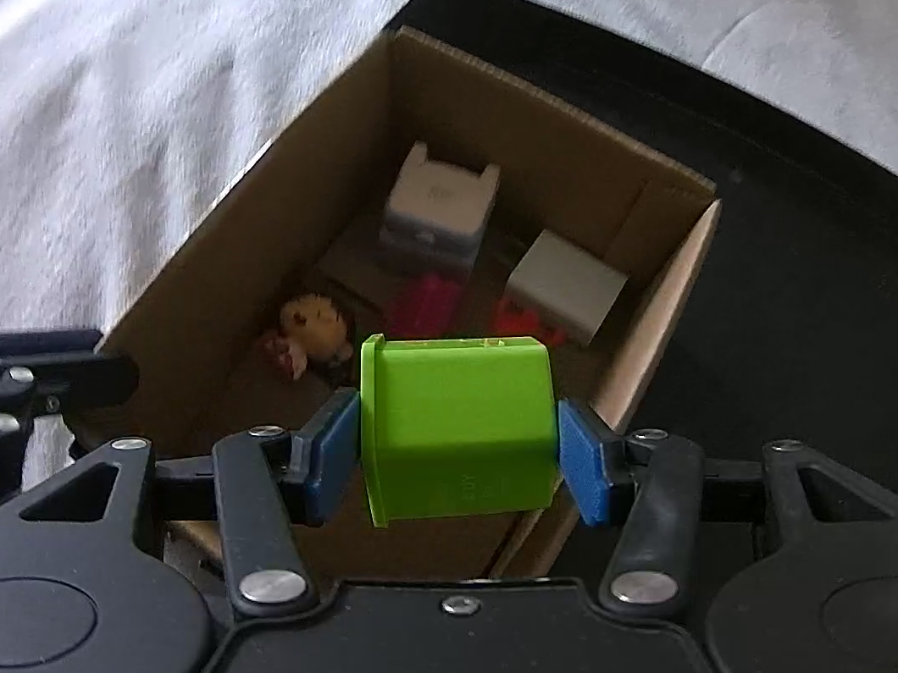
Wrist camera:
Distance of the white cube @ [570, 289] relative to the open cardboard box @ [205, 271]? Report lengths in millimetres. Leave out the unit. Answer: 158
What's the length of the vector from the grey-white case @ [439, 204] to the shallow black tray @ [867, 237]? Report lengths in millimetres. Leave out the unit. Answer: 279
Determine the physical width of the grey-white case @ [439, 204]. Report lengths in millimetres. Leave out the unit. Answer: 44
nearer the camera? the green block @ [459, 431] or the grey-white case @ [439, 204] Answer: green block
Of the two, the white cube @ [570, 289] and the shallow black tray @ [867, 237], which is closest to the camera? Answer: white cube
